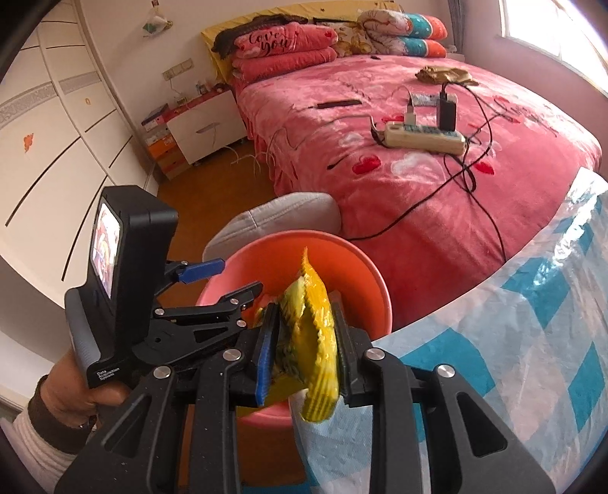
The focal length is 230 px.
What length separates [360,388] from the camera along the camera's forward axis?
64 millimetres

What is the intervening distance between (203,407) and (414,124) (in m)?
0.543

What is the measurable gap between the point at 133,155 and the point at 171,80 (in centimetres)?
67.3

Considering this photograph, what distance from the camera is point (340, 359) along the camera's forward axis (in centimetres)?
7.8

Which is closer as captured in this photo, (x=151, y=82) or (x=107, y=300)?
(x=107, y=300)

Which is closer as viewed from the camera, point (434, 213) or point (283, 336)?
point (283, 336)

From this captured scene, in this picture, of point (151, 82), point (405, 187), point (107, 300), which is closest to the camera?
point (107, 300)

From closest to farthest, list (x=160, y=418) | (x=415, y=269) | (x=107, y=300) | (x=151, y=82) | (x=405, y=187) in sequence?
(x=160, y=418) → (x=107, y=300) → (x=415, y=269) → (x=405, y=187) → (x=151, y=82)

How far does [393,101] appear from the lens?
0.580 m

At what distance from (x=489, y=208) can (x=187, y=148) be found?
1747mm

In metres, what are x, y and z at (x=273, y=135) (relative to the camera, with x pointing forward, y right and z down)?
(0.690, -0.105, -0.376)

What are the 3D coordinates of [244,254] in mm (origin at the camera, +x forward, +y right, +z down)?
(281, -76, 4)

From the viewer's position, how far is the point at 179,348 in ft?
0.383

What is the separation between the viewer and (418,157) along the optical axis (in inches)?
14.24

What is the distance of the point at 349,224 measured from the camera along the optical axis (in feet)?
1.302

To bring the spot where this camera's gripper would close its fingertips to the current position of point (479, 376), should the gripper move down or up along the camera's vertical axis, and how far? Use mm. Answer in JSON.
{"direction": "down", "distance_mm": 34}

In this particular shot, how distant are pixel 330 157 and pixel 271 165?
1.523 ft

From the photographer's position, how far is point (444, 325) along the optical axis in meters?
0.128

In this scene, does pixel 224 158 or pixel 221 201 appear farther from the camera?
pixel 224 158

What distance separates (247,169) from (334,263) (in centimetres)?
121.7

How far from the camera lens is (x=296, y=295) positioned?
104 millimetres

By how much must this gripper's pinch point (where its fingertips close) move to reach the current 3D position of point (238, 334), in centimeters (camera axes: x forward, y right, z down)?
(2.2, -4.8, 2.1)

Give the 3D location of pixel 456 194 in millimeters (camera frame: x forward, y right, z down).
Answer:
(295, 228, -87)

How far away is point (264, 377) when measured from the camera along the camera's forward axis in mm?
71

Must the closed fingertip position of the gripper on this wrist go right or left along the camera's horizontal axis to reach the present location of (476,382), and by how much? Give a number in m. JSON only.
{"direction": "right", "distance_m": 0.094}

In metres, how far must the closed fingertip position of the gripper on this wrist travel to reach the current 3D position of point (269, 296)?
0.239

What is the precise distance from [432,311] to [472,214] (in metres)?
0.151
